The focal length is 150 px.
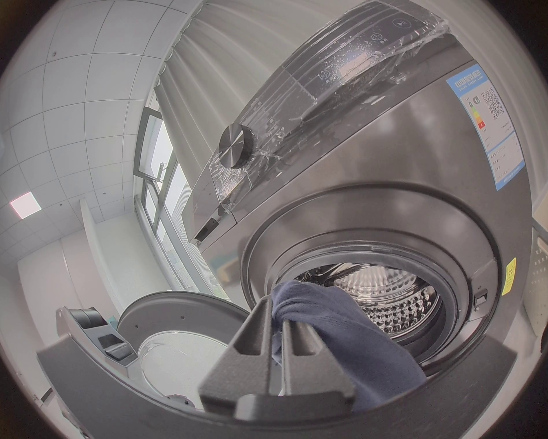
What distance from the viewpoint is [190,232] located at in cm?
34.0

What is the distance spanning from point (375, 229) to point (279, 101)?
0.175 m

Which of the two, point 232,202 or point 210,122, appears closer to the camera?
point 232,202

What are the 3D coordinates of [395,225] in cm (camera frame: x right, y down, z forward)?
(12.6, 0.7, 13.0)

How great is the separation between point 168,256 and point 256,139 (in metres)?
3.728

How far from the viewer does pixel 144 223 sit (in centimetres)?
273.3

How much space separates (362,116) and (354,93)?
0.072 ft

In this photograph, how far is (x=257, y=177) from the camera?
0.603ft

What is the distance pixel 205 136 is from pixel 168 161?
1.325m

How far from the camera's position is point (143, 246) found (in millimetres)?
2714

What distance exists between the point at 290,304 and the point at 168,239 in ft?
10.886

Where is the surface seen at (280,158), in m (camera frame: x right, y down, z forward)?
(0.007, -0.067, 0.159)

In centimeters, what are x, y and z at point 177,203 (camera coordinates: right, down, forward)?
(-149.5, -24.7, 208.0)

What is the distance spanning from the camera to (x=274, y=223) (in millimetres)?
211

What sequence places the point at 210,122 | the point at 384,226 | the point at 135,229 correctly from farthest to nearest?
the point at 135,229, the point at 210,122, the point at 384,226

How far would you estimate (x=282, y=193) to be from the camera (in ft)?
0.581

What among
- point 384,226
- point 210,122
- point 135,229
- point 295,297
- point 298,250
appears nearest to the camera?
point 295,297

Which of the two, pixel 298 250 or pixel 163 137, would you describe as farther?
pixel 163 137

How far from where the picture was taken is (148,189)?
2352 mm

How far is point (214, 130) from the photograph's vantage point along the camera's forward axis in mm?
854

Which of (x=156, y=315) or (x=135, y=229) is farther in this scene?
(x=135, y=229)

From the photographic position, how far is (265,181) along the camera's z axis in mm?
182

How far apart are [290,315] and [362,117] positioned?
0.529ft
